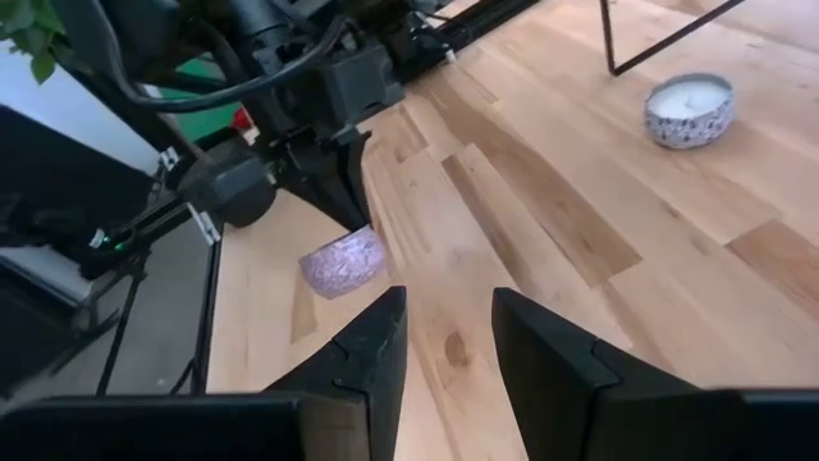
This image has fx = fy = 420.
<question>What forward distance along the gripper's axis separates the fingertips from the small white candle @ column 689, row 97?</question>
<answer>10.1 in from the fingertips.</answer>
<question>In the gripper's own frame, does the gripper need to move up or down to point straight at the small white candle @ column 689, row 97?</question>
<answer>Shift up.</answer>
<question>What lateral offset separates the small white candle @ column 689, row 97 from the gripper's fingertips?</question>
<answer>I'd say 8.2 in to the right.</answer>
